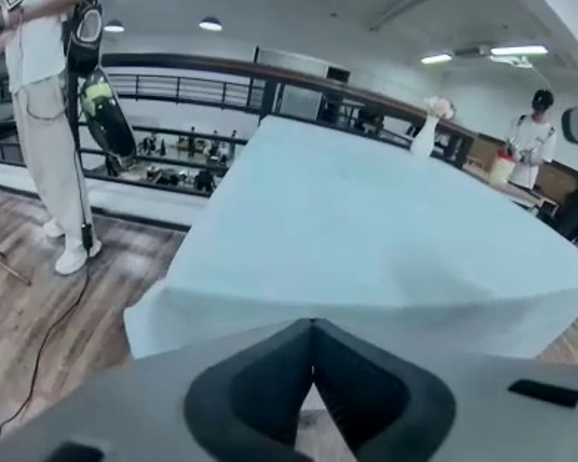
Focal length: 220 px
how far between the surface at (229, 225) and the surface at (494, 140)
Give it in centimeters. Tell me briefly. Answer: Straight line: 597 cm.
Distance of the surface at (237, 223) from the lens? Give it in centimeters. Tell me briefly. Answer: Roughly 21 cm from the viewpoint.
Check whether the surface at (393, 158) lies at a greater depth than the surface at (283, 225). Answer: yes
